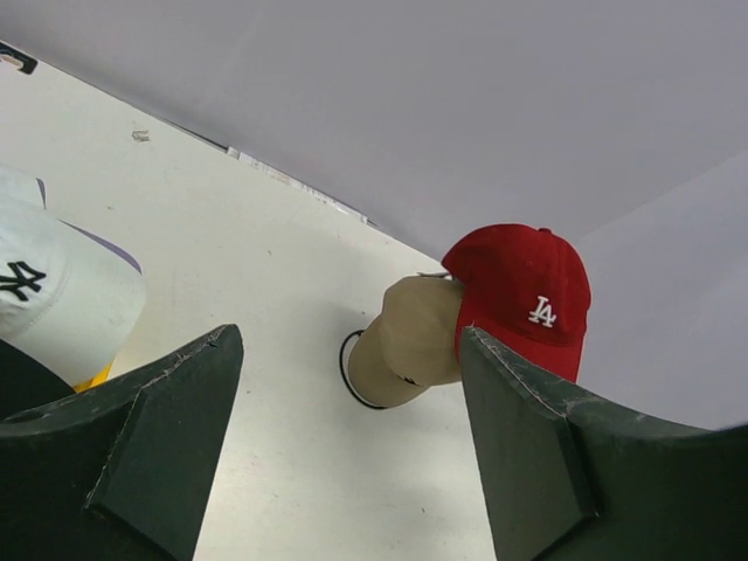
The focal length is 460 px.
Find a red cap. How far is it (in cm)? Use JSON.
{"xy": [523, 275], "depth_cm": 52.8}
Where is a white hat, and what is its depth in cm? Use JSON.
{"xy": [71, 286], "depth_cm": 44.9}
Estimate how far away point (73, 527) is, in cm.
6.9
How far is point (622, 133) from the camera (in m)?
0.808
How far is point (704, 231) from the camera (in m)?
0.851
